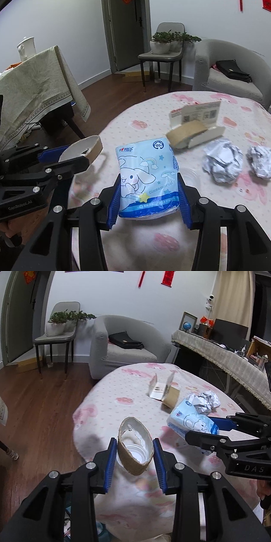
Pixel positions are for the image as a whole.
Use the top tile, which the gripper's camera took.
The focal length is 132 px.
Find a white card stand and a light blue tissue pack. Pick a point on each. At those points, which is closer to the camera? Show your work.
White card stand: at (200, 112), depth: about 18.4 cm
Light blue tissue pack: at (147, 177), depth: about 10.7 cm
Compare the depths: 10.7 < 18.4
Closer: light blue tissue pack
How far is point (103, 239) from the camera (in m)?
0.106
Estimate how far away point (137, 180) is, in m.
0.106
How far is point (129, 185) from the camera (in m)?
0.103
